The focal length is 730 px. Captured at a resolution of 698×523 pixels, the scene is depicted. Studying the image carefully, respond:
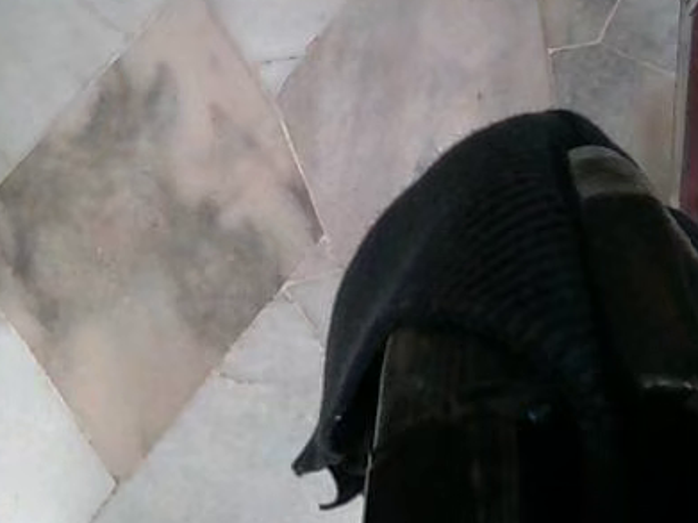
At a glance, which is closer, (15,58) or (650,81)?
(650,81)

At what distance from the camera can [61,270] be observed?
0.767m

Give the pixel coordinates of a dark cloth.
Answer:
(488, 238)

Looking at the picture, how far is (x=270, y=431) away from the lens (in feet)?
2.280

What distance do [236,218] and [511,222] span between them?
2.244 ft

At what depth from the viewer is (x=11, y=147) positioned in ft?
2.650

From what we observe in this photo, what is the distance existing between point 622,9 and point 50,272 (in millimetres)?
643

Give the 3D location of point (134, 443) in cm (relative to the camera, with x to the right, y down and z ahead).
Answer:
(-19.7, 16.8, 71.9)

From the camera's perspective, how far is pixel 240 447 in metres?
0.698

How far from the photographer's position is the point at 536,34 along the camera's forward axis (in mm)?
712

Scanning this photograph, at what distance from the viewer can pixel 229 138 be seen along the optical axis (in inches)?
29.89

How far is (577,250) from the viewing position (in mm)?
66

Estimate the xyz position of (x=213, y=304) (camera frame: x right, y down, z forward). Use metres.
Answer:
(-0.130, 0.040, 0.728)

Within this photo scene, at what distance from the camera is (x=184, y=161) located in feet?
2.505

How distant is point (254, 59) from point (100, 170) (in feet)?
0.648

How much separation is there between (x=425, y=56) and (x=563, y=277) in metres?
0.705

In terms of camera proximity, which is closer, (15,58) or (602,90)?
(602,90)
